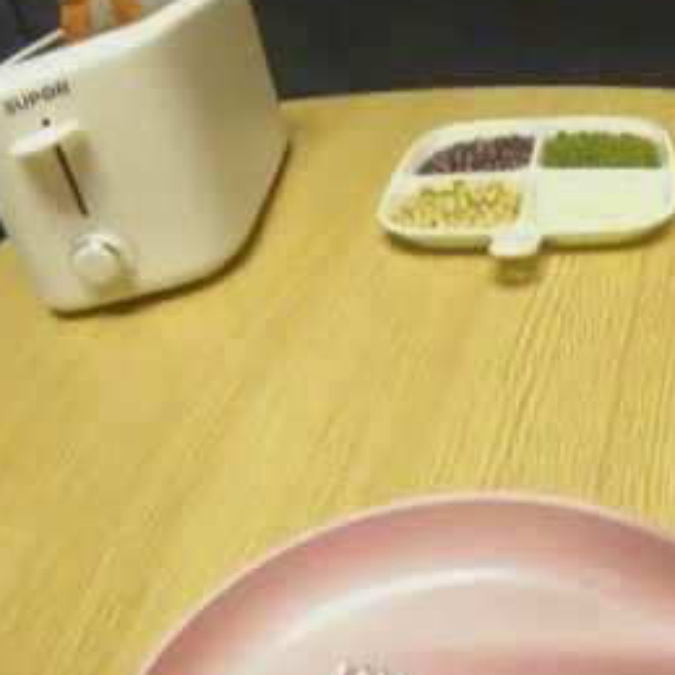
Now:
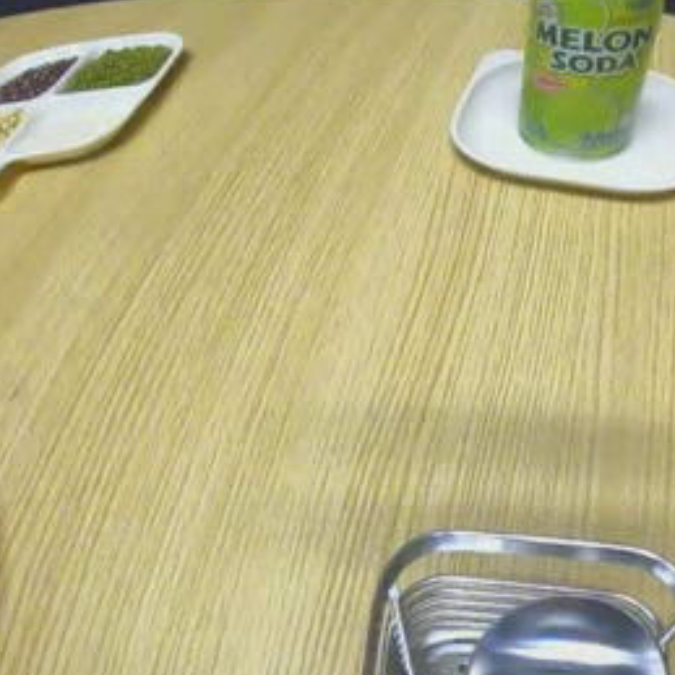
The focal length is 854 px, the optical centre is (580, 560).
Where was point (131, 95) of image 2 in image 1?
[654, 178]
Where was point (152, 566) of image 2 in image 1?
out of view
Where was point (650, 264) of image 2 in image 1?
out of view
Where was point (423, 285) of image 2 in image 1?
out of view
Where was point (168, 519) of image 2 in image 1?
out of view
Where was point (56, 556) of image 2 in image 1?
out of view
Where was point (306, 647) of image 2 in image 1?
out of view
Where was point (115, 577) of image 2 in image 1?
out of view
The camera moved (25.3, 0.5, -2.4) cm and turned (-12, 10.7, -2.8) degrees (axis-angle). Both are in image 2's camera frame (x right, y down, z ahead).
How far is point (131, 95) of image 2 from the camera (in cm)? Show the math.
Same point in image 1: (654, 178)
Lens distortion: too large to triangulate
Estimated depth ≈ 38.9 cm
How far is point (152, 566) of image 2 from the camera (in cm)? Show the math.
Same point in image 1: out of view, so can't triangulate
Estimated depth ≈ 29.2 cm
